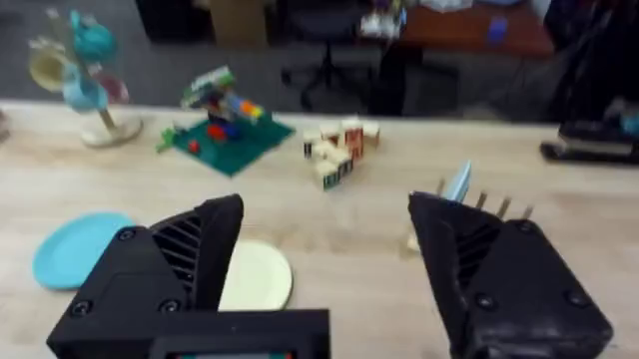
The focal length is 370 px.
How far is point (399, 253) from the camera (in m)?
0.449
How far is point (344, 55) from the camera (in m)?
3.017
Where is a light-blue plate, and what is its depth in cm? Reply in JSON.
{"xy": [70, 250], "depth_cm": 45.1}
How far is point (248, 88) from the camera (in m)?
2.621
